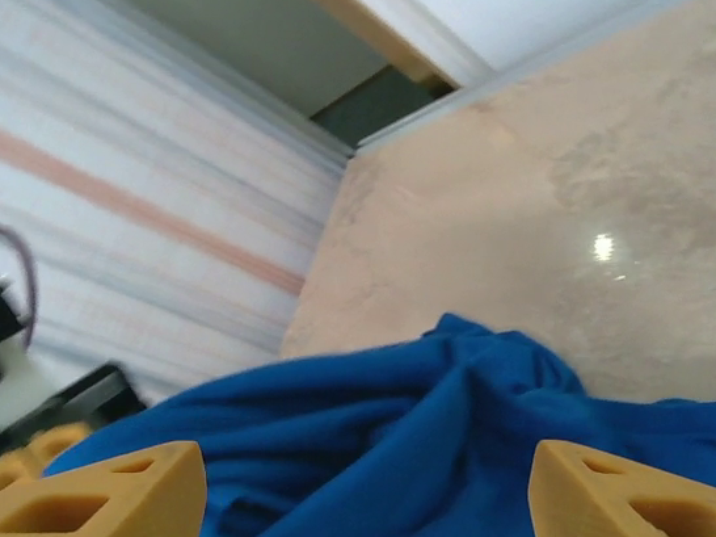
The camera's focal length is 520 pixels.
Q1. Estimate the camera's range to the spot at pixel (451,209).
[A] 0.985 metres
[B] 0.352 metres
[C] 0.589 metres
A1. [C] 0.589 metres

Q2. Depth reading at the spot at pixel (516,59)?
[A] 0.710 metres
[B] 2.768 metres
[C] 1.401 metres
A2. [A] 0.710 metres

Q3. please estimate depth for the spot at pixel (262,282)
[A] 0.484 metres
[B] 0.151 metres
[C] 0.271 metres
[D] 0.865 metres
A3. [D] 0.865 metres

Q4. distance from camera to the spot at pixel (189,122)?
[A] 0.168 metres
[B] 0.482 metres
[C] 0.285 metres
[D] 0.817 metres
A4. [D] 0.817 metres

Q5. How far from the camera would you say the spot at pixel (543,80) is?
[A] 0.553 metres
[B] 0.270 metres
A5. [A] 0.553 metres

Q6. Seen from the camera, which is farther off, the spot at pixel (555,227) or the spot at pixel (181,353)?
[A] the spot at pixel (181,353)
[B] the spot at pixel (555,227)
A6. [A] the spot at pixel (181,353)

